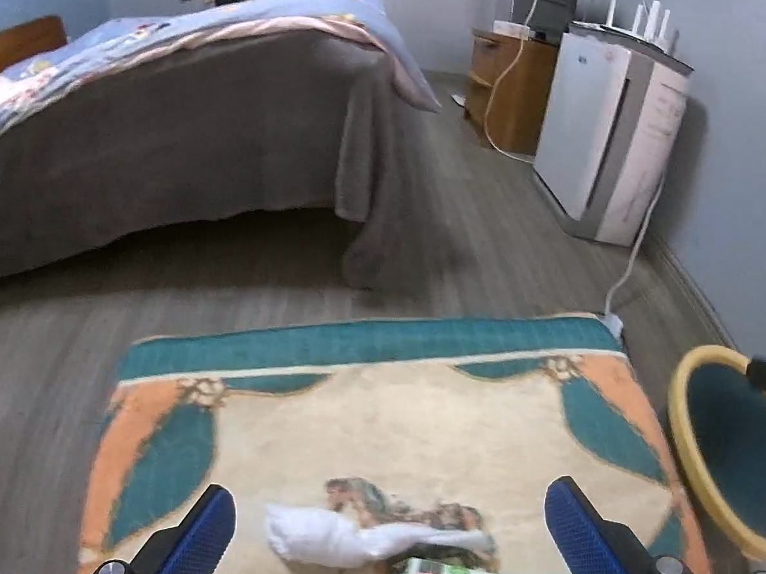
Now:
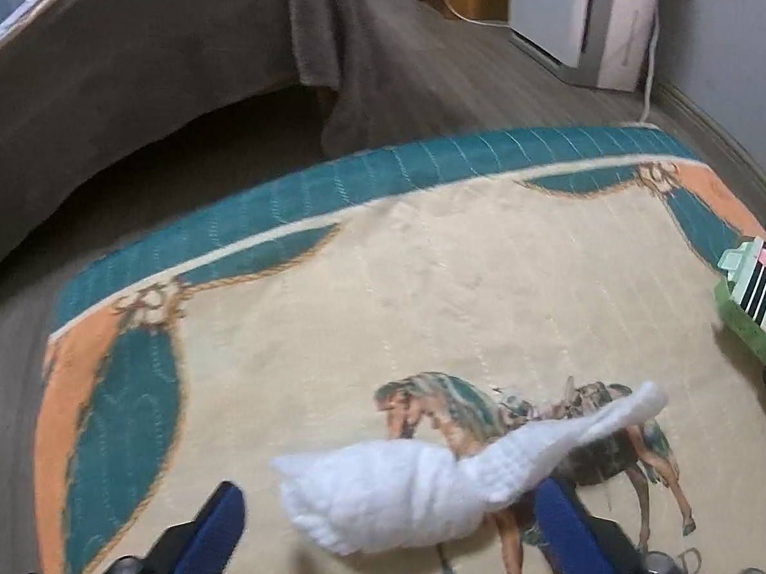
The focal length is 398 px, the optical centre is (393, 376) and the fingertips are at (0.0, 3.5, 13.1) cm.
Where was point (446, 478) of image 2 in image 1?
[348, 537]
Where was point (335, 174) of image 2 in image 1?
[335, 337]
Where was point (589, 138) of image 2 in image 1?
[516, 332]
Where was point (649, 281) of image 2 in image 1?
[519, 445]
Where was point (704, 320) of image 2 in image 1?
[553, 475]
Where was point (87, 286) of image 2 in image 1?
[154, 356]
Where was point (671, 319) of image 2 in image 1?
[526, 472]
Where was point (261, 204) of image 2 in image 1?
[284, 345]
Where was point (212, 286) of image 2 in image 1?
[244, 393]
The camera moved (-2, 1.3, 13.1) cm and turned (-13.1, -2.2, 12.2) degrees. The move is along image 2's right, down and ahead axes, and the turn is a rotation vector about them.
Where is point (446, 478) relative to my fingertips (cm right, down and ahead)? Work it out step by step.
In image 1: (348, 537)
Lens distortion: small
Corrected for the turn = (348, 537) rotated by (13.1, 2.2, -12.2) degrees = (389, 443)
Shift in x = 389 − 446 = -57 px
Pixels from centre = 389 − 393 = -4 px
Depth = (focal length × move right − pixels from centre × move ahead) / shift = (398 × (-2) − (-4) × 13.1) / (-57) = (-796 − (-52.4)) / (-57) = -743.6 / (-57) = 13.0 cm
Right of the camera ≈ 1.8 cm
Down from the camera ≈ 3.5 cm
From the fingertips = (right, down, depth) − fingertips = (1.8, 3.5, 13.0) − (0.0, 3.5, 13.1) = (1.8, 0.0, -0.1) cm
If I closed now, would that point be between the fingertips? yes
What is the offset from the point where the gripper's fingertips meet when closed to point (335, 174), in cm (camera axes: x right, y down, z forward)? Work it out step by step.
In image 1: (335, 337)
Lens distortion: too large to triangulate
Depth ≈ 20.8 cm
Right of the camera ≈ -3.3 cm
Down from the camera ≈ -11.7 cm
From the fingertips = (right, down, depth) − fingertips = (-3.3, -11.7, 20.8) − (0.0, 3.5, 13.1) = (-3.3, -15.2, 7.7) cm
If I closed now, would that point be between the fingertips? no
